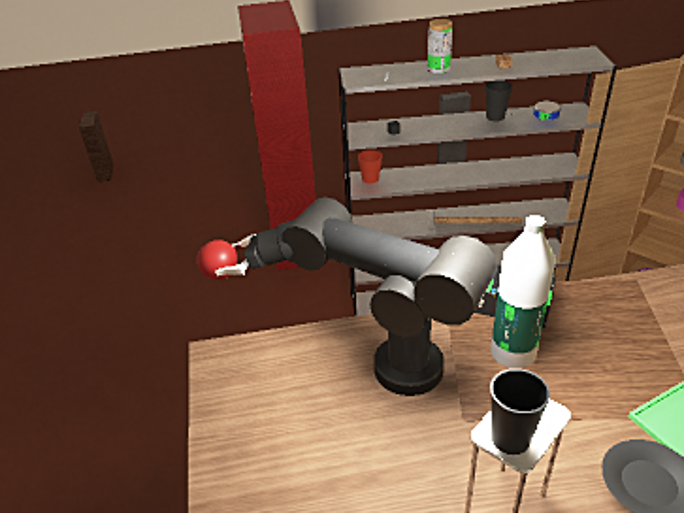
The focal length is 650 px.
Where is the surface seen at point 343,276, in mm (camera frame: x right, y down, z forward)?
(10, 90, 2871)

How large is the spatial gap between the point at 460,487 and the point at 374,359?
29.3 centimetres

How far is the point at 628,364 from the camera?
1231 millimetres

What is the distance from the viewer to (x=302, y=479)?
3.501 feet

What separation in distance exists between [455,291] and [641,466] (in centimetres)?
43.2

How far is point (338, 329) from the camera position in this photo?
53.11 inches

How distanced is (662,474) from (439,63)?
1.403 m

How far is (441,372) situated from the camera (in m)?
1.208

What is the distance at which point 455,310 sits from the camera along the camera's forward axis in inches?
40.19

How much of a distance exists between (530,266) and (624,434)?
33.4 cm

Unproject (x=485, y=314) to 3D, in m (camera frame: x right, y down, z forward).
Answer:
(0.300, 0.121, 1.356)

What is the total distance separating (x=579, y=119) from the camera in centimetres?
220.3

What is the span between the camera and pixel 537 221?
1081mm

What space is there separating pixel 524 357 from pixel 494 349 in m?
0.058

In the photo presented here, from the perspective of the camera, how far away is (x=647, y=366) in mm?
1225

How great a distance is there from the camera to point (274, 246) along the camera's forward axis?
1.272 meters

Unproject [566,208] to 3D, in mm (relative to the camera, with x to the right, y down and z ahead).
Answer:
(851, -180, 2483)
